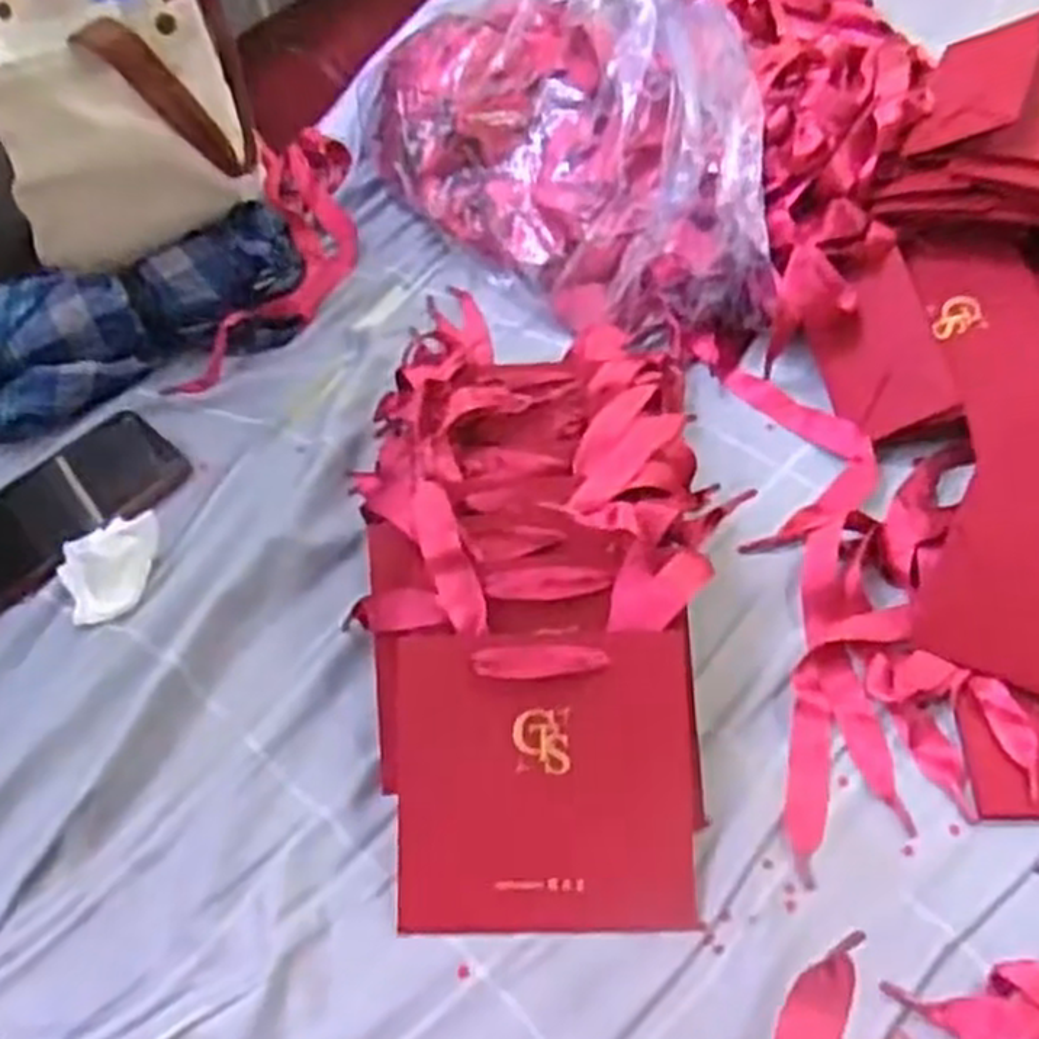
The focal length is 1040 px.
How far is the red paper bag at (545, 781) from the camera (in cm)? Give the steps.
Endpoints: (591, 637), (591, 931)
Physical size ≈ 14.1 cm
Size in pixels = 931 − 637 = 294 px
Depth = focal length × physical size / size in pixels = 1040 × 14.1 / 294 = 49.9 cm
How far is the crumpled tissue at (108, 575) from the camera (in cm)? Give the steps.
Endpoints: (112, 520), (112, 620)
Physical size ≈ 5.8 cm
Size in pixels = 620 − 520 = 100 px
Depth = focal length × physical size / size in pixels = 1040 × 5.8 / 100 = 60.3 cm
